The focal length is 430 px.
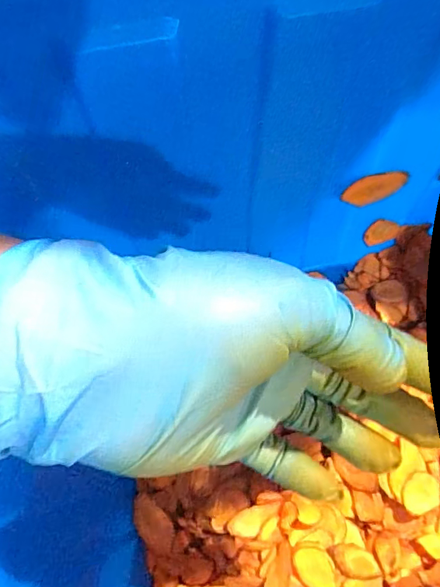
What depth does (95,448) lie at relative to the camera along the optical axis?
0.382 ft

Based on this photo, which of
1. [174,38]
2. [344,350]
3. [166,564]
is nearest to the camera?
[344,350]

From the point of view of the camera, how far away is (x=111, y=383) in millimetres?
110

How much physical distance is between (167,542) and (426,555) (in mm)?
257

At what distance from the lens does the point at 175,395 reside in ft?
0.37

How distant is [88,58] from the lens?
27.0 cm

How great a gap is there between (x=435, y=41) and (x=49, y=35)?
25.5 centimetres

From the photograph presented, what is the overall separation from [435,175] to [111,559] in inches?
19.56

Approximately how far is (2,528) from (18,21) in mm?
280

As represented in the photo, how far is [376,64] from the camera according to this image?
318mm

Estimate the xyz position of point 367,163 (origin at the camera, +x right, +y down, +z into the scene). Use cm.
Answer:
(14.5, -12.7, 42.6)

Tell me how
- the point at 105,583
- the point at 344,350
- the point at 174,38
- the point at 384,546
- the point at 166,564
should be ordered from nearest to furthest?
the point at 344,350, the point at 174,38, the point at 105,583, the point at 384,546, the point at 166,564

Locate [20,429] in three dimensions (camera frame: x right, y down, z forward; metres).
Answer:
(-0.052, 0.035, 0.113)

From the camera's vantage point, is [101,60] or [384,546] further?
[384,546]

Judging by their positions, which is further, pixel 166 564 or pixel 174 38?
pixel 166 564

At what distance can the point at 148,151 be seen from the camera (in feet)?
1.14

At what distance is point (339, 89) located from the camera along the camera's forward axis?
0.34 meters

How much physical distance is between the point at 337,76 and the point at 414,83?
6.5 cm

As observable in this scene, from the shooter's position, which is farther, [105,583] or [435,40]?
[105,583]

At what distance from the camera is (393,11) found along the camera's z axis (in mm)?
277

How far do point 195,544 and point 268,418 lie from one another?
0.38m

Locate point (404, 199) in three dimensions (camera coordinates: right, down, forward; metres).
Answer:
(0.212, -0.108, 0.499)

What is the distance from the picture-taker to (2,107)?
28.2cm
